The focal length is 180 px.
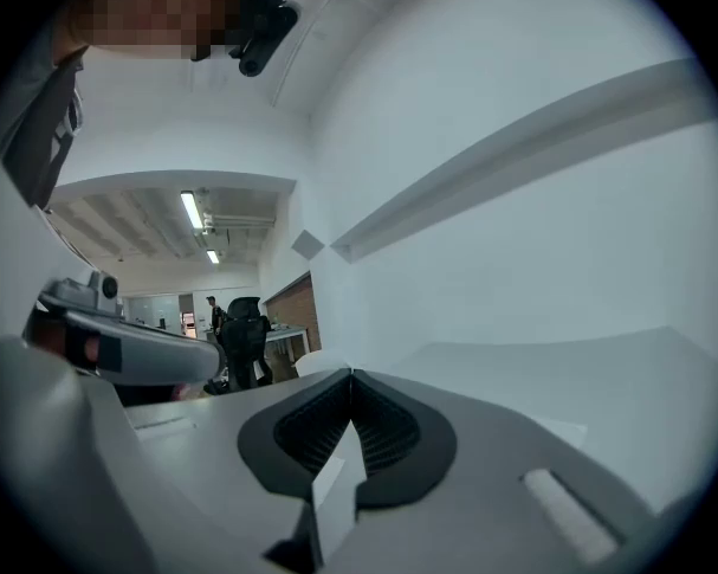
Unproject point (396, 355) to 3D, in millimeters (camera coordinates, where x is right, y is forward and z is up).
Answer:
(260, 1168, -473)

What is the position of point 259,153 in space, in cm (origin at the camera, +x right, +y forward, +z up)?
(-90.4, 126.8, 121.3)

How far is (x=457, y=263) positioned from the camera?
78.9 cm

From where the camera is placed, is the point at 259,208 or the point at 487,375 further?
the point at 259,208

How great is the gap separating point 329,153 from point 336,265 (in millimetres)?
986

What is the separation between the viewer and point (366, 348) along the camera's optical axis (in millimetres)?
1439

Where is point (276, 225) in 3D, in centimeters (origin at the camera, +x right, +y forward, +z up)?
(-160.9, 317.8, 119.4)

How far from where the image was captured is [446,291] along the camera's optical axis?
852mm

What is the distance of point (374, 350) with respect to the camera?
1.360m

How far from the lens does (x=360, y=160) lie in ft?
3.310

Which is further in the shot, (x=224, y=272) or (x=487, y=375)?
(x=224, y=272)

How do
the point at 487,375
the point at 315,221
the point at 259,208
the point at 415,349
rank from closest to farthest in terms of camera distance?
the point at 487,375 < the point at 415,349 < the point at 315,221 < the point at 259,208

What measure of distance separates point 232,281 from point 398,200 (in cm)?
635.4

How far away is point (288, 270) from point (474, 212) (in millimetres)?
2570

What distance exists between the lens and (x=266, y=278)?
4.359 metres

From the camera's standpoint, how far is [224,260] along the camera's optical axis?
5116 mm

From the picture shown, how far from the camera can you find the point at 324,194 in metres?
1.421

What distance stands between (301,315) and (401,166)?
253.5cm

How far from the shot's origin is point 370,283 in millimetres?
1324

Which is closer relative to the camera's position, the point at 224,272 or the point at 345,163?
the point at 345,163

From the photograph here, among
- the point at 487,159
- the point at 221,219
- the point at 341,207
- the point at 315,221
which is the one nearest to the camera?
the point at 487,159

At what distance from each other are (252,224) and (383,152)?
3352 millimetres

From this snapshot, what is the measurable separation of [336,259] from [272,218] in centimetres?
268.8
